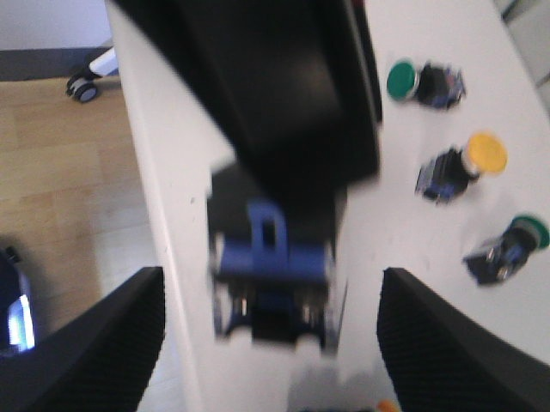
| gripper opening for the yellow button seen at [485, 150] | 4.0 centimetres. |
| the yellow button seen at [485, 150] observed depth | 37.2 centimetres. |
